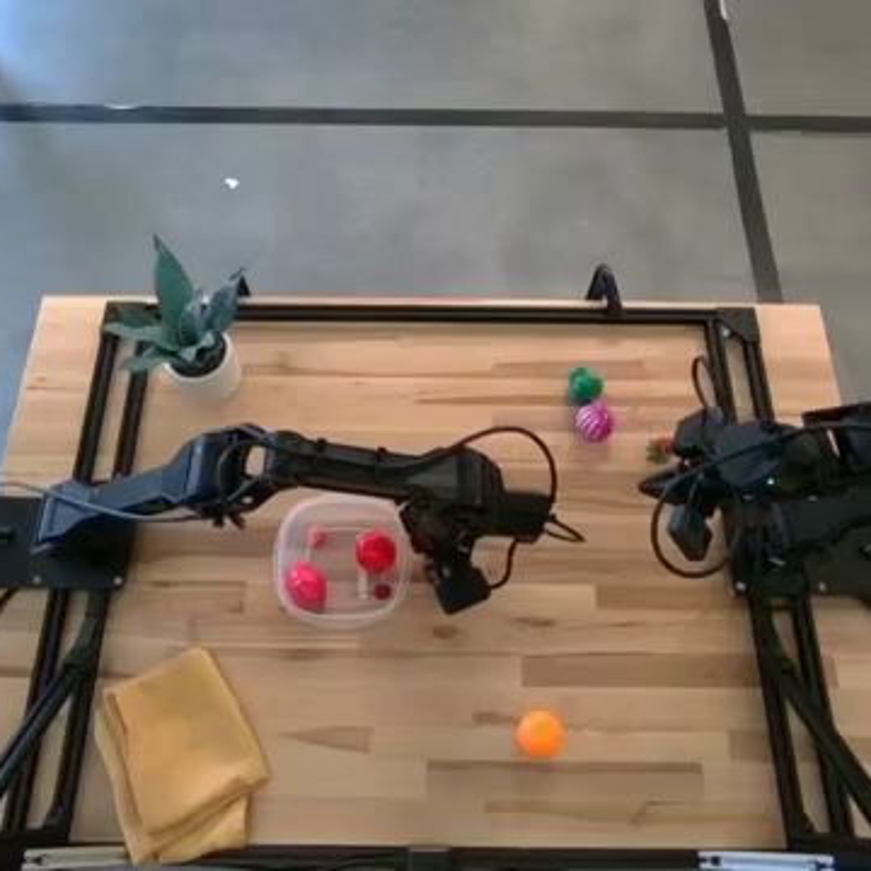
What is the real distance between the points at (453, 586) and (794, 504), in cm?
41.5
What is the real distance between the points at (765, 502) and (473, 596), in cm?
34.0
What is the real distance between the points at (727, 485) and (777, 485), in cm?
8.7
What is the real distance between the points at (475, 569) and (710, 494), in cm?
28.5
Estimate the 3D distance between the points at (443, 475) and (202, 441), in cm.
25.0
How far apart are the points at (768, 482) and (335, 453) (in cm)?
40.4
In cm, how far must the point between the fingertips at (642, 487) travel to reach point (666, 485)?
4.7
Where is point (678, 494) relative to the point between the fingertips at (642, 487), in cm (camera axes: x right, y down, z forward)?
1.6, 0.3, -7.7
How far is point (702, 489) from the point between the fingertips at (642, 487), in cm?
8.9
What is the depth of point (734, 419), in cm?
85.6
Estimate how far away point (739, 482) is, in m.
0.778
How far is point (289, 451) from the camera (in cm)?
74.6
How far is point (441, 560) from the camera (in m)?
0.951
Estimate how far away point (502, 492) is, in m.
0.848
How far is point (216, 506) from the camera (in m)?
0.766
